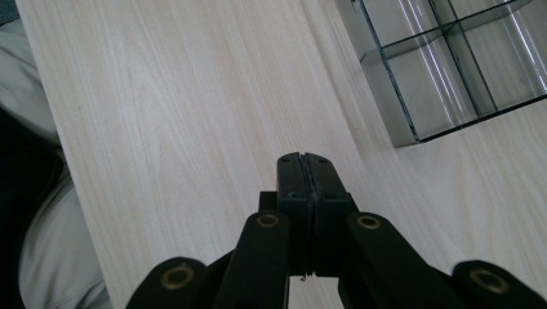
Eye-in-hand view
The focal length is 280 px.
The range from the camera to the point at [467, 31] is 7.8 inches.
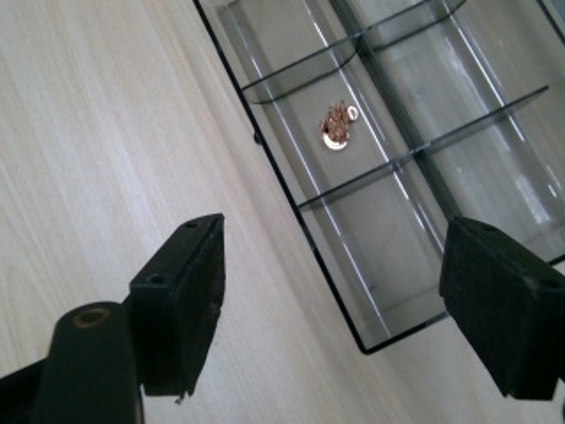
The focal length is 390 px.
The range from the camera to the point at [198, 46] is 8.1 inches.
